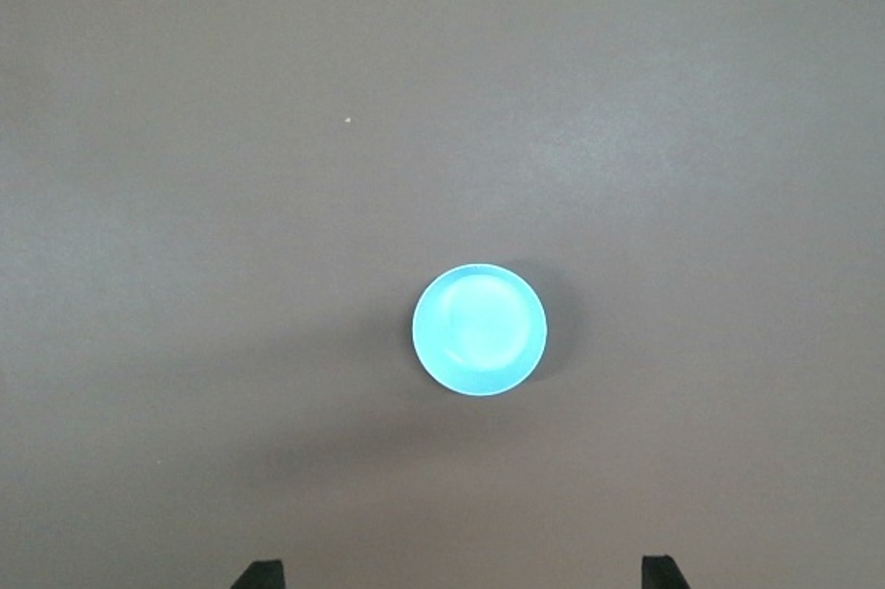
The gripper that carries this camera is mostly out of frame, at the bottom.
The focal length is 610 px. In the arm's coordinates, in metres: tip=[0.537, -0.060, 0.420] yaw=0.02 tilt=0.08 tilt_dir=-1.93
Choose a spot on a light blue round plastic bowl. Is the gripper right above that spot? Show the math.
Light blue round plastic bowl: pixel (477, 317)
Where the gripper would land: (501, 325)
Offset right in the image ~ -0.023 m
Offset up in the image ~ 0.008 m
Image right, in the arm's axes = (cos(yaw), sin(yaw)) = (cos(0.02), sin(0.02)) = (1.000, 0.020)
Image up, in the arm's axes = (-sin(yaw), cos(yaw)) = (-0.020, 1.000)
Move = offset right * image right + offset up * image up = -0.023 * (1.000, 0.020) + 0.008 * (-0.020, 1.000) = (-0.023, 0.008) m
New position = tip + move = (0.537, -0.060) + (-0.023, 0.008) = (0.514, -0.052) m
Length of the move = sqrt((-0.023)**2 + 0.008**2) = 0.024 m
Lined up (within 0.02 m)? 0.024 >= 0.02, so no
